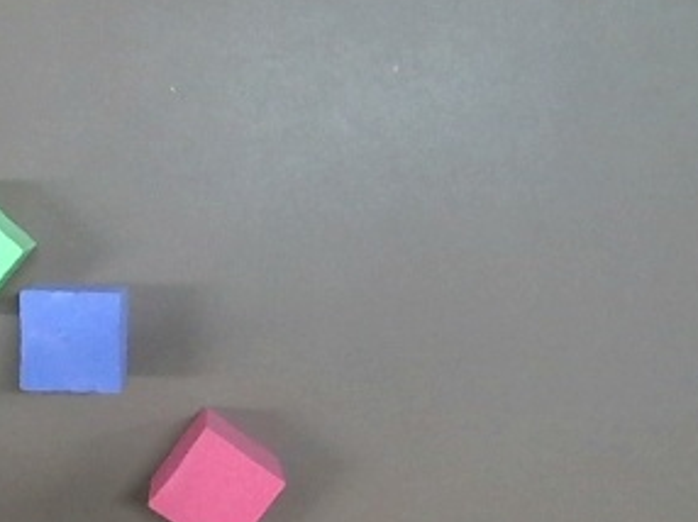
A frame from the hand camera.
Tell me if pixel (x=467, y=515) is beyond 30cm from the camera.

yes

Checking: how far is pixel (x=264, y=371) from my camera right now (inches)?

23.6

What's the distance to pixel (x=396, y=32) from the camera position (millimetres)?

596

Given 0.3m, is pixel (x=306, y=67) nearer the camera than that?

no

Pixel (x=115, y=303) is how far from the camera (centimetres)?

52.6

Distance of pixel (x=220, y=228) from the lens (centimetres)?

59.0

